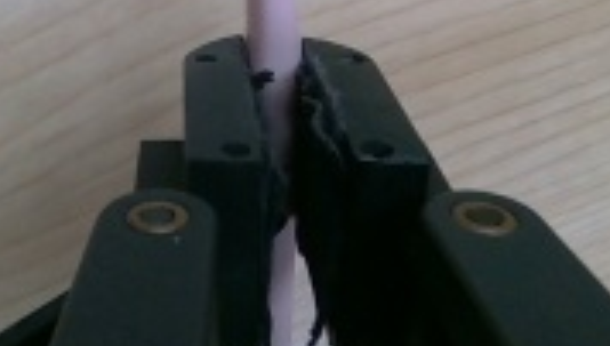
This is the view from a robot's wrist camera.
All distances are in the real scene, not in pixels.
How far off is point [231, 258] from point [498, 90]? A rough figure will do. about 10 cm
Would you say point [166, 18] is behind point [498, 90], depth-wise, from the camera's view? no
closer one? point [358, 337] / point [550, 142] point [358, 337]
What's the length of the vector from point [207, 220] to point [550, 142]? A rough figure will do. about 11 cm
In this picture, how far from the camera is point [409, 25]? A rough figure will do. about 15 cm
